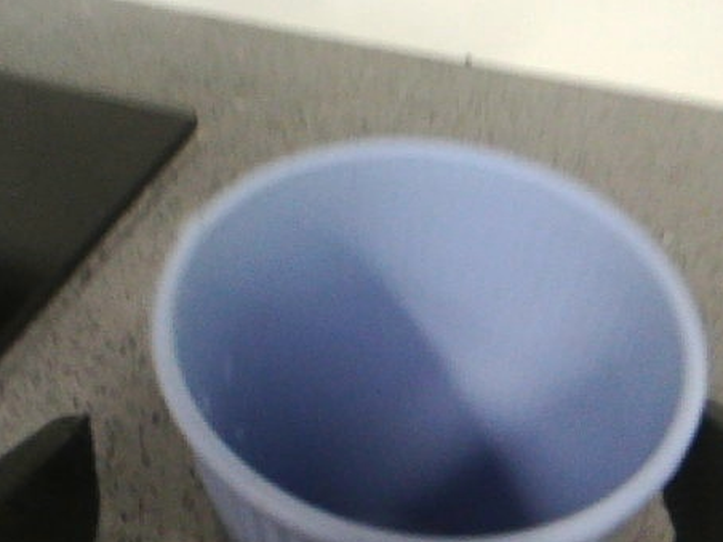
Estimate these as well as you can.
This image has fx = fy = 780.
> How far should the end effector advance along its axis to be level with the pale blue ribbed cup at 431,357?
Around 3 cm.
